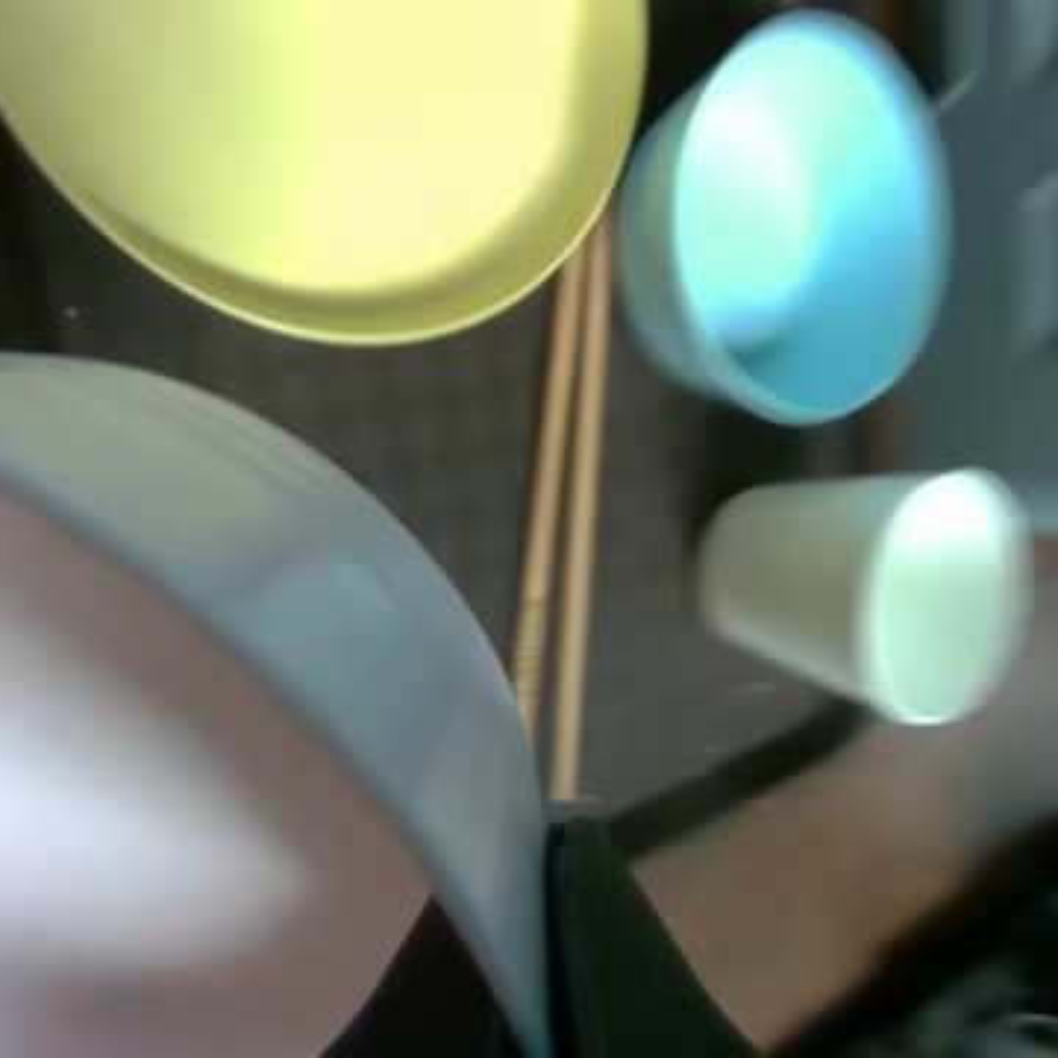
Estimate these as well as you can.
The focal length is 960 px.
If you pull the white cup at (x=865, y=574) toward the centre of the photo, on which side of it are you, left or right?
left

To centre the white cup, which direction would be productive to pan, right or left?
right

